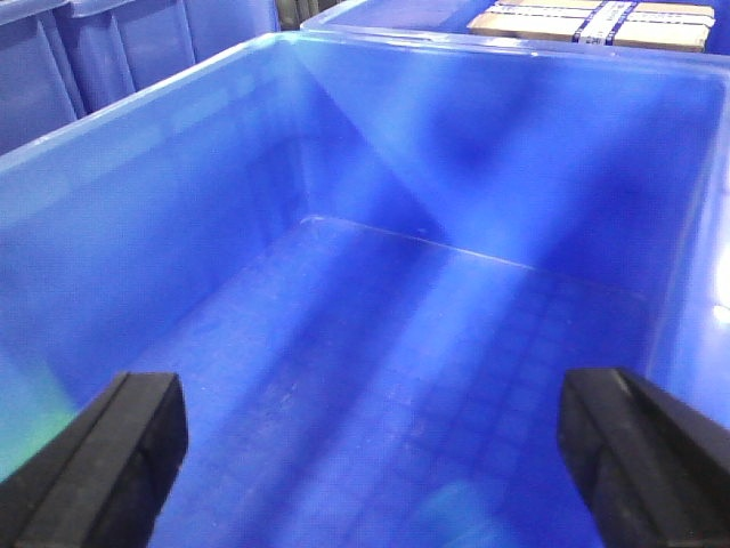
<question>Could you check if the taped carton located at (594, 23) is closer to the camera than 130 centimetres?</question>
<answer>Yep</answer>
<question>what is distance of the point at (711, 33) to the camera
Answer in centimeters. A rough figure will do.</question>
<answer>Its depth is about 62 centimetres.</answer>
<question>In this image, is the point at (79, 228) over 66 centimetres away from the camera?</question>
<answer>Nope</answer>
